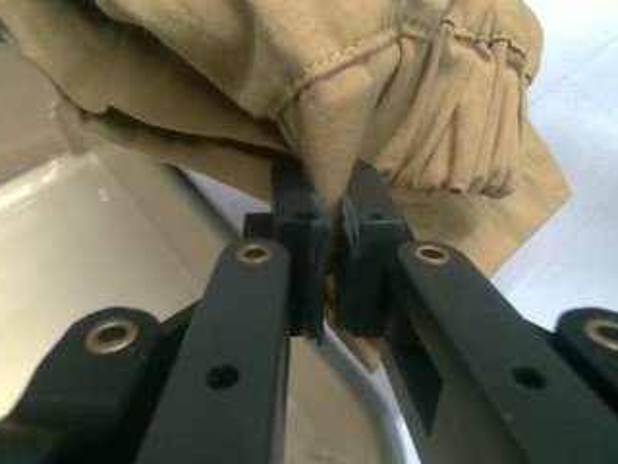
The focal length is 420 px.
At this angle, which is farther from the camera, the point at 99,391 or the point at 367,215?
the point at 367,215

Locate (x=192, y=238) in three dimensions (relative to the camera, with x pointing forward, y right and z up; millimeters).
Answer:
(211, -59, -3)

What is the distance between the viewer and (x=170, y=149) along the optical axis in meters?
0.12

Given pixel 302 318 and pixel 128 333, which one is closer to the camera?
pixel 128 333

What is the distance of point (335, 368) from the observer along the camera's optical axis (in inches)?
5.89

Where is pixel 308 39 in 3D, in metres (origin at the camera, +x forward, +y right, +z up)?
(0.090, 0.000, 0.041)

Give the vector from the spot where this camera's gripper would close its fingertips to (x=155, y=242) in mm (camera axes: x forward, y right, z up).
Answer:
(133, -90, -11)

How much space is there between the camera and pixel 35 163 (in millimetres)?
247

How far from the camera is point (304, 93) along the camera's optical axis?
0.09 m

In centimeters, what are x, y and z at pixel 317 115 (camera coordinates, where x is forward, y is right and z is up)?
(9.5, 0.2, 2.6)

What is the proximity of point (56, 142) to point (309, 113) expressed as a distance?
22.2 centimetres

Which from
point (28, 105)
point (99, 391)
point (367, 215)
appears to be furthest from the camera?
point (28, 105)

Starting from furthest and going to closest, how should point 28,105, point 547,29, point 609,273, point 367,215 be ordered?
point 547,29 > point 609,273 > point 28,105 > point 367,215

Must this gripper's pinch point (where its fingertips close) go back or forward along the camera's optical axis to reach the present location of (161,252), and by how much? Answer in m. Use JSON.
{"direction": "forward", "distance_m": 0.131}

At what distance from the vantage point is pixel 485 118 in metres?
0.12

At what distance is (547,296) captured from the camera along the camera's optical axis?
0.892 feet

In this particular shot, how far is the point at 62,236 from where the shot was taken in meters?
0.23

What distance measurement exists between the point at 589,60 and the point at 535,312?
0.27 m

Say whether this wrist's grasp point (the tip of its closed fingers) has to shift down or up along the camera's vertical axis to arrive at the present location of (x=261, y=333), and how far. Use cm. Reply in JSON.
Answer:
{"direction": "down", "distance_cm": 1.9}

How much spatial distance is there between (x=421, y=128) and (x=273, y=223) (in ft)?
0.17

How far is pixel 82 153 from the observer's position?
0.845 feet

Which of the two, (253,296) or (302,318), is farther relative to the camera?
(302,318)

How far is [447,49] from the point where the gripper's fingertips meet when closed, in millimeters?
58

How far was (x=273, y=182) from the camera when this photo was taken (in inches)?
4.02

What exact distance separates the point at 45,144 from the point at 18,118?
0.074ft

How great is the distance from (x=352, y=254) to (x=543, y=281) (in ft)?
0.79

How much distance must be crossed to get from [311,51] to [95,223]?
197 mm
